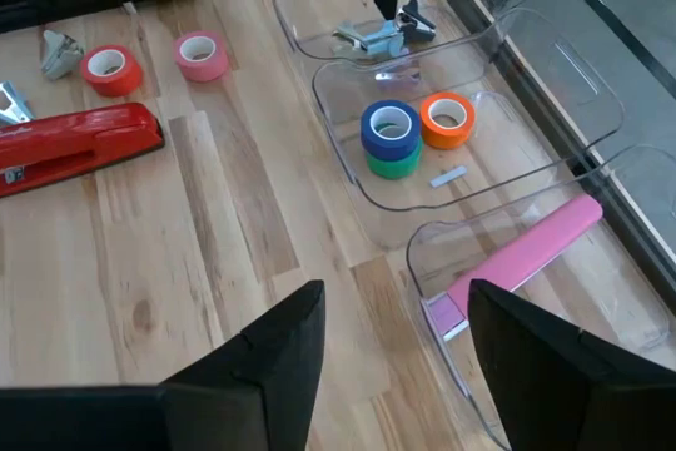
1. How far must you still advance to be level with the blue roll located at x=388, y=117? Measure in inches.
approximately 13.5 inches
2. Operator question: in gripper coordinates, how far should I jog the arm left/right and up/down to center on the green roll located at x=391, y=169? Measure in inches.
0.8 inches right and 1.6 inches down
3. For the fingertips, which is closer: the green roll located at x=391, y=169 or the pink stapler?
the pink stapler
